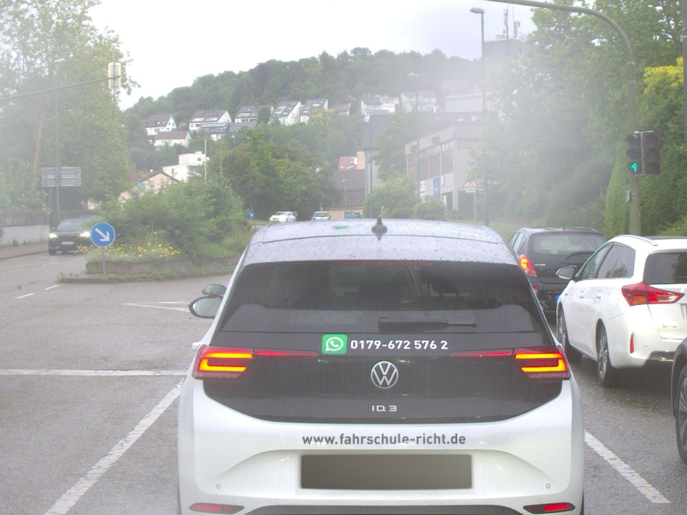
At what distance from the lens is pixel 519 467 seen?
5.83m

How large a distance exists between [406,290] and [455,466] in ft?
2.37

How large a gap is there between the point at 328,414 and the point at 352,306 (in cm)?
44

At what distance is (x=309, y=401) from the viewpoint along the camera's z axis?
5866mm

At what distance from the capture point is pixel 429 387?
19.3 feet

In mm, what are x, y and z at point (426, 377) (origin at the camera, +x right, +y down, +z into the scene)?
(332, 473, 5863)

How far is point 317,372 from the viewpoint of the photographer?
19.3ft

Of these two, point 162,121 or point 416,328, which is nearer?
point 416,328

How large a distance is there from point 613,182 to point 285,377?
37.4 metres

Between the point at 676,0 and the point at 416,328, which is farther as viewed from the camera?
the point at 676,0

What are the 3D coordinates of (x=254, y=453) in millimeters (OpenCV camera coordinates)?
(-354, 777, 5875)

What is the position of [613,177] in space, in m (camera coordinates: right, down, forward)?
(7.78, -2.30, 42.29)

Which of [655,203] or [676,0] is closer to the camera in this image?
[655,203]

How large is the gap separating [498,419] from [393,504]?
0.55 metres

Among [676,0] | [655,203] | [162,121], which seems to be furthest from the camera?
[676,0]

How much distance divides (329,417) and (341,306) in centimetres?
44

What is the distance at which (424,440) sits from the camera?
19.0 ft

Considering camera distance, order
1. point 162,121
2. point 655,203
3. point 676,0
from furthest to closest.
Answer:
point 676,0
point 162,121
point 655,203

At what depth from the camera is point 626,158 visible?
137ft

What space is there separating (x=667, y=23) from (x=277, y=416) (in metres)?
49.2

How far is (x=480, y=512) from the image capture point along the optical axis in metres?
5.80

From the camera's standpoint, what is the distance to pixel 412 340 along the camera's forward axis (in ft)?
19.1

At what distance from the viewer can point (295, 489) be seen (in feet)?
19.2
